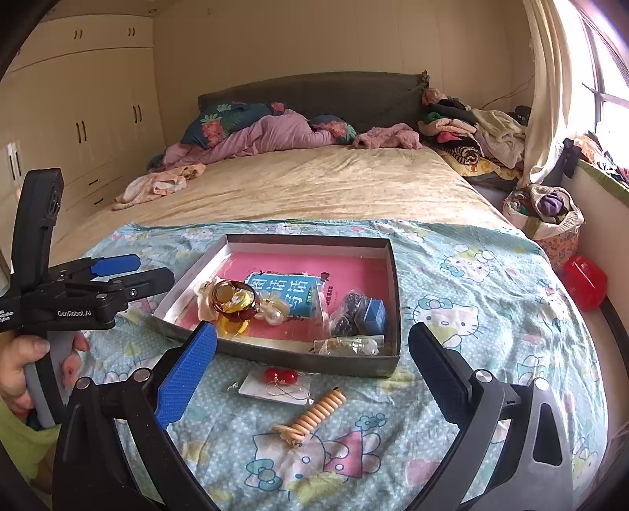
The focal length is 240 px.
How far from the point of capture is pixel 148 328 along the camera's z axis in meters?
0.289

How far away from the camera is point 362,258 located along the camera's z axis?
1.321ft

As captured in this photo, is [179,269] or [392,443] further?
[179,269]

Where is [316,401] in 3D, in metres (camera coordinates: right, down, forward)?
(0.004, 0.143, 0.212)

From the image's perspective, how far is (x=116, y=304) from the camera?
4.36 inches

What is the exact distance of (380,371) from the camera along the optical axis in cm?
21.7

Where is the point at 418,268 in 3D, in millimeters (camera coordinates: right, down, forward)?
(172, 17, 367)

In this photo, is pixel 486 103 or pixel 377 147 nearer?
pixel 377 147

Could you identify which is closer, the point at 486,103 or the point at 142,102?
the point at 486,103

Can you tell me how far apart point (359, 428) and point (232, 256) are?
362 mm

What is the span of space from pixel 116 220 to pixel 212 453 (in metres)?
1.024

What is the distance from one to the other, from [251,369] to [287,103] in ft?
6.853

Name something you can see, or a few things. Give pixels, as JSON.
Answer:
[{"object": "peach spiral hair tie", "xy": [318, 410]}]

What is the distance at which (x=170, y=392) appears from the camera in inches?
2.52

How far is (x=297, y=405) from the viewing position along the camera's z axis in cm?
20.7

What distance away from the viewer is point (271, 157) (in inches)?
49.88

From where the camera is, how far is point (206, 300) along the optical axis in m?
0.296

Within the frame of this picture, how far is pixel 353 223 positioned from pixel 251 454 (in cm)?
45.8
